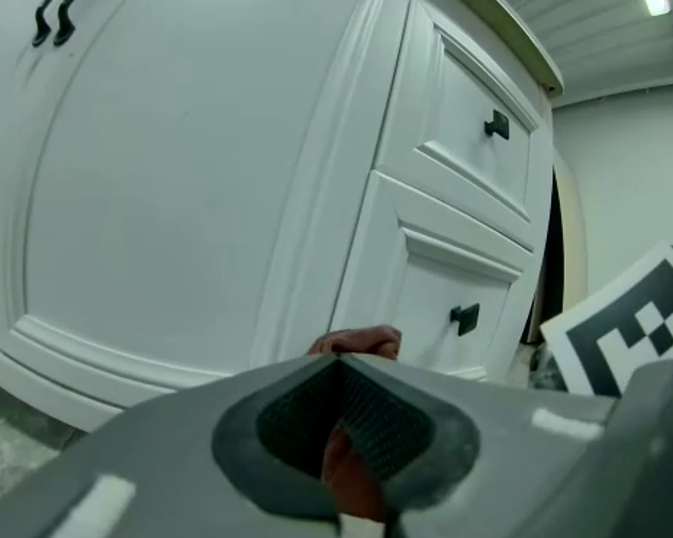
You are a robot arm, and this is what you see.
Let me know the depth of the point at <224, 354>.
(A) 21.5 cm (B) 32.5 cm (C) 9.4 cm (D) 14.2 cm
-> D
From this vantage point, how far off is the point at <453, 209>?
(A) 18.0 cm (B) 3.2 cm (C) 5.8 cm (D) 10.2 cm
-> A
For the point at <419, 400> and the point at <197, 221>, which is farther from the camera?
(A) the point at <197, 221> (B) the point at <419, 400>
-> A
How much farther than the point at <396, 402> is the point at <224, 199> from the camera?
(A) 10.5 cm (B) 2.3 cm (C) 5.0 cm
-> C
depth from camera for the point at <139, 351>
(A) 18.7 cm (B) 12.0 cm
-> B
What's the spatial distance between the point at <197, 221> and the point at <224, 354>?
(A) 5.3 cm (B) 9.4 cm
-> B
